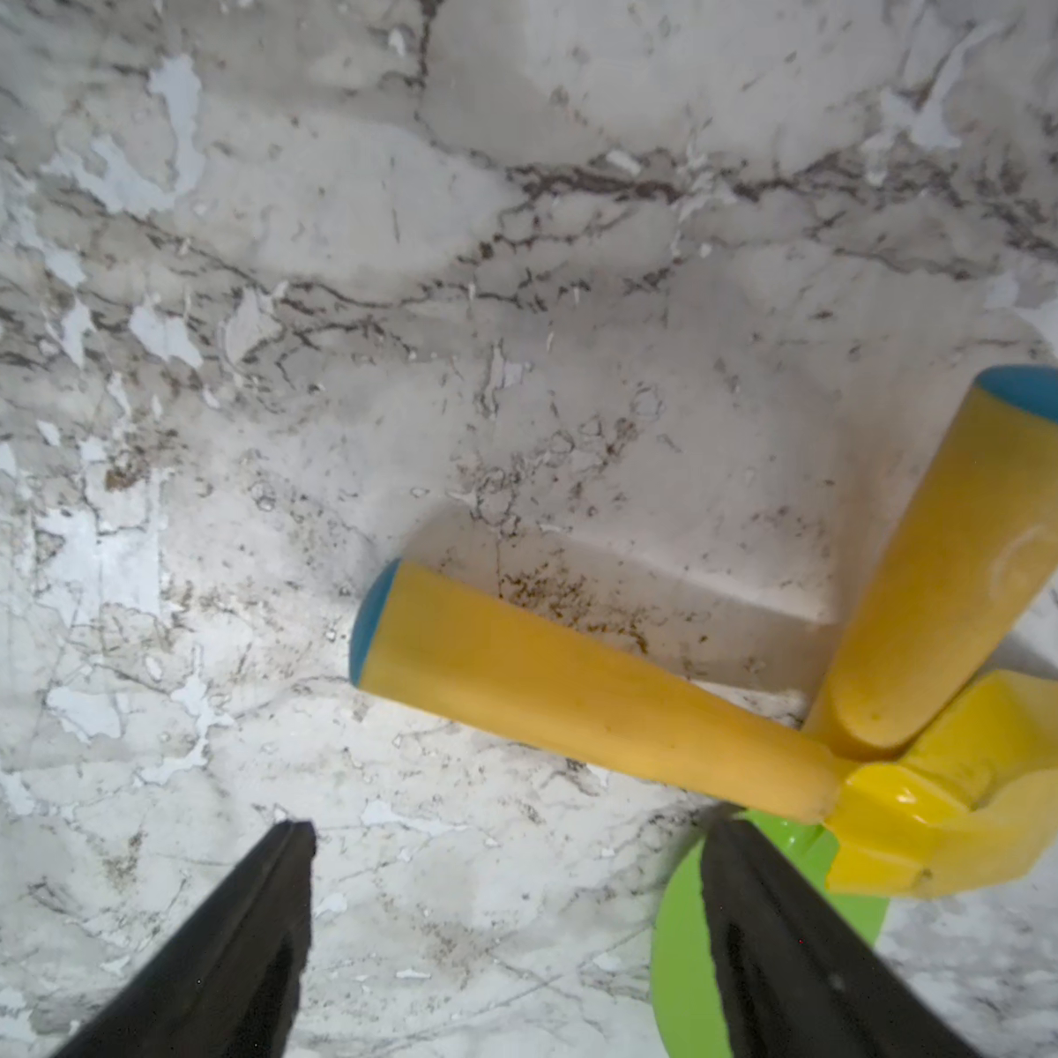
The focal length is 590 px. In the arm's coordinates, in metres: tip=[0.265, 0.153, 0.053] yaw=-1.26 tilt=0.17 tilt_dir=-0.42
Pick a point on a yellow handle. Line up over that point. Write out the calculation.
Yellow handle: pixel (458, 655)
Going straight down, the gripper lands at: (474, 684)
Gap right in the picture ≈ -0.005 m
Gap up in the picture ≈ 0.023 m
Picture right, in the arm's axes = (cos(yaw), sin(yaw)) = (cos(-1.26), sin(-1.26)) = (0.306, -0.952)
Picture up, in the arm's axes = (-sin(yaw), cos(yaw)) = (0.952, 0.306)
Move = gap right × picture right + gap up × picture up = -0.005 × (0.306, -0.952) + 0.023 × (0.952, 0.306) = (0.020, 0.012) m
Target = tip + move = (0.265, 0.153) + (0.020, 0.012) = (0.285, 0.165) m
Distance to move = √(0.020² + 0.012²) = 0.023 m
Lined up before moving (within 0.02 m)? 0.023 ≥ 0.02, so no
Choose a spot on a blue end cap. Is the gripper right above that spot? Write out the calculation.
Blue end cap: pixel (370, 611)
Going straight down, the gripper lands at: (474, 684)
Gap right in the picture ≈ -0.021 m
Gap up in the picture ≈ 0.030 m
Picture right, in the arm's axes = (cos(yaw), sin(yaw)) = (cos(-1.26), sin(-1.26)) = (0.306, -0.952)
Picture up, in the arm's axes = (-sin(yaw), cos(yaw)) = (0.952, 0.306)
Move = gap right × picture right + gap up × picture up = -0.021 × (0.306, -0.952) + 0.030 × (0.952, 0.306) = (0.022, 0.029) m
Target = tip + move = (0.265, 0.153) + (0.022, 0.029) = (0.287, 0.182) m
Distance to move = √(0.022² + 0.029²) = 0.036 m
Lined up (within 0.02 m)? 0.036 ≥ 0.02, so no
